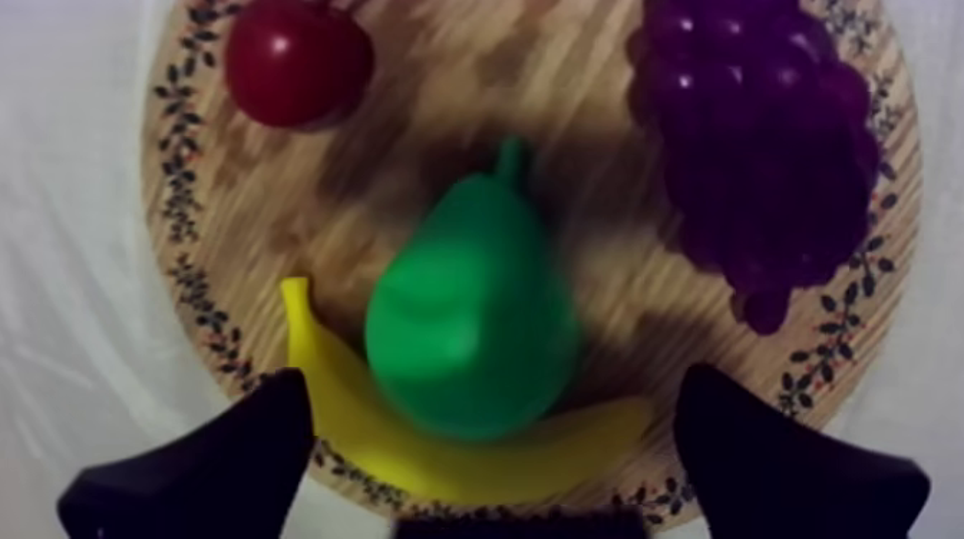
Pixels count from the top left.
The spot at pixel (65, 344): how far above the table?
0 mm.
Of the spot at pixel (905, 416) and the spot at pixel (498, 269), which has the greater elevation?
The spot at pixel (498, 269).
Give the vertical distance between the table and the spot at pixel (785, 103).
56 mm.
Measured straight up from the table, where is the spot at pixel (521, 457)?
34 mm.
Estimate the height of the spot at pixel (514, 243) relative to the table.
43 mm.
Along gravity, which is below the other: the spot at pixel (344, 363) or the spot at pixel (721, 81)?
The spot at pixel (344, 363).
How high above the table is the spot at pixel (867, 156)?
49 mm.
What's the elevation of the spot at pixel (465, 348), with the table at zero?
62 mm.
